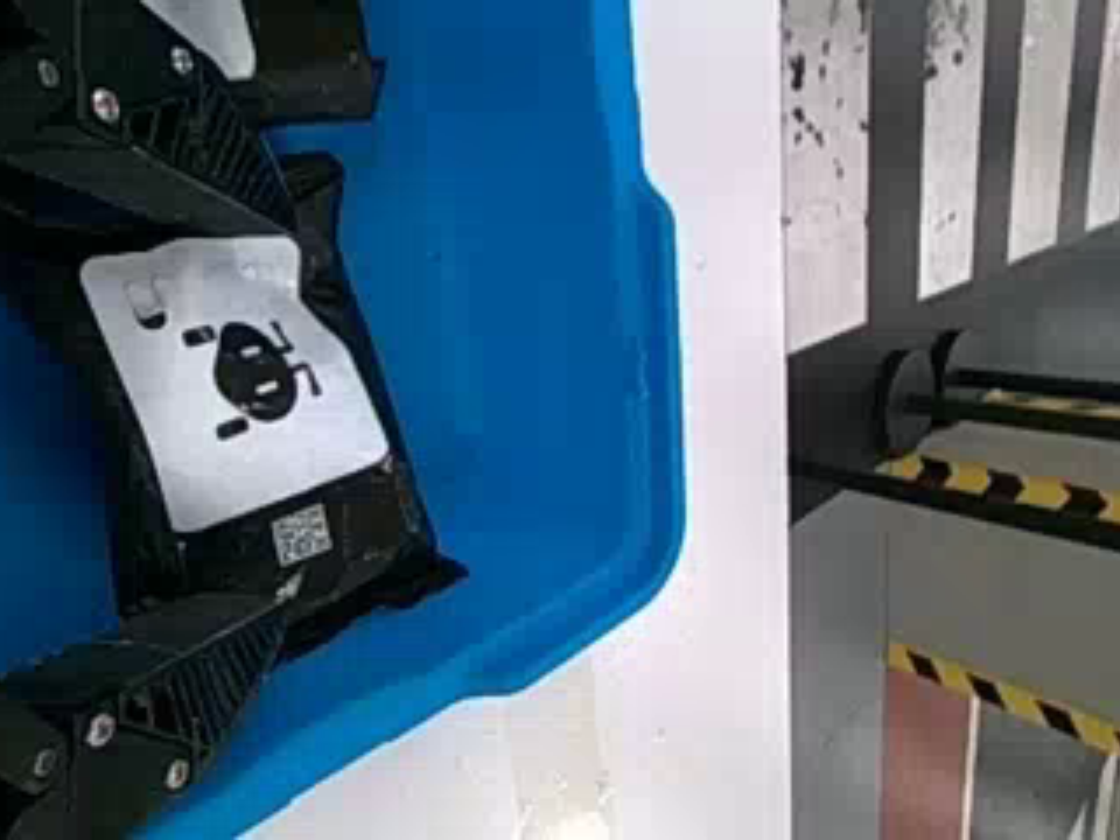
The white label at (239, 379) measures 48 mm across.
